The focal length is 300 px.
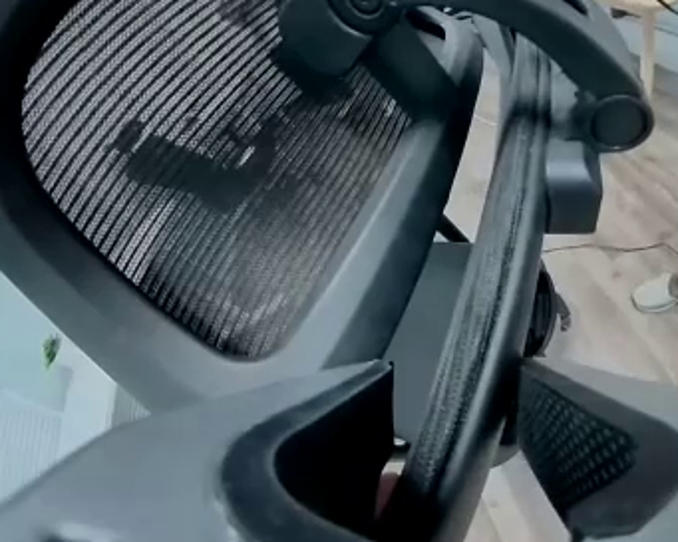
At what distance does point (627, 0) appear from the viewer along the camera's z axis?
38.2cm

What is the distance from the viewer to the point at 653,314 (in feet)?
2.034

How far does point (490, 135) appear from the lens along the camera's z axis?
138.5 centimetres

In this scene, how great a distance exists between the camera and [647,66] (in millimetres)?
508

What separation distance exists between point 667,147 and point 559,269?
828 millimetres

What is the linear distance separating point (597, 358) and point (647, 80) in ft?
3.448

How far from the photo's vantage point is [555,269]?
35.82 inches

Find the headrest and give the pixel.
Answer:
[197, 134]

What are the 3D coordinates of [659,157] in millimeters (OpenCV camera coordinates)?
(1334, -458, 729)

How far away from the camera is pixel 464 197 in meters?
1.314

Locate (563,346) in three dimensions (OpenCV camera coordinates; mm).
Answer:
(706, 284, 798)

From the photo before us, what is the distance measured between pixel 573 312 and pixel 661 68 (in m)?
1.695

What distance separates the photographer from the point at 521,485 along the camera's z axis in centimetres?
71.5

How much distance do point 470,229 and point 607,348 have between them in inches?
29.29

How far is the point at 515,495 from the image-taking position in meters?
0.715
